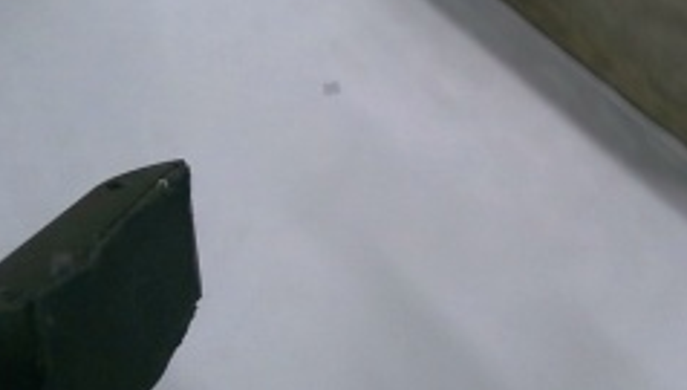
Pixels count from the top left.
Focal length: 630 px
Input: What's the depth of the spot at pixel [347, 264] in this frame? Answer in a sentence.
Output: The camera is 0.197 meters from the spot at pixel [347, 264].
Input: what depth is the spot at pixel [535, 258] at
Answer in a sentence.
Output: That's 0.191 meters.
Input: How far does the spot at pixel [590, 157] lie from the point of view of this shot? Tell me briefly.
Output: Close to 0.204 meters.
